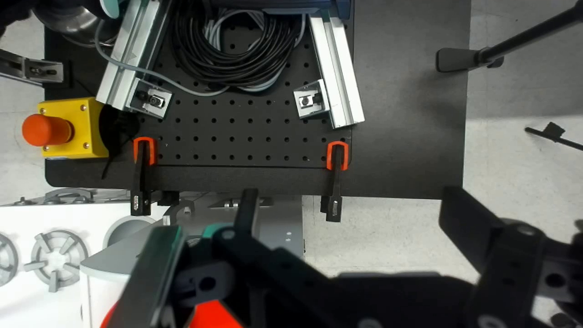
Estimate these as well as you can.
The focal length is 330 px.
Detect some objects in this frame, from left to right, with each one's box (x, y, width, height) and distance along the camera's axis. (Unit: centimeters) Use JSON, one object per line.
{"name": "metal angle bracket", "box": [0, 49, 65, 37], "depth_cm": 45.9}
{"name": "red object", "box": [22, 114, 51, 33], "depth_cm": 38.5}
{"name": "metal angle bracket", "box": [96, 0, 78, 118], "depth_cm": 42.4}
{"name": "metal angle bracket", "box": [126, 78, 47, 40], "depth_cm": 45.4}
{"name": "black orange clamp", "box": [130, 137, 27, 79], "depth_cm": 45.9}
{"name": "red object", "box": [133, 137, 24, 29], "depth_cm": 46.0}
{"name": "black perforated plate", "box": [140, 17, 212, 151], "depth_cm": 46.3}
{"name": "black cable coil", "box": [171, 0, 130, 89], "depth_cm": 43.6}
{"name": "metal angle bracket", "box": [294, 9, 71, 119], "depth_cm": 42.4}
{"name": "black orange clamp", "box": [320, 141, 29, 81], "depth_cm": 44.4}

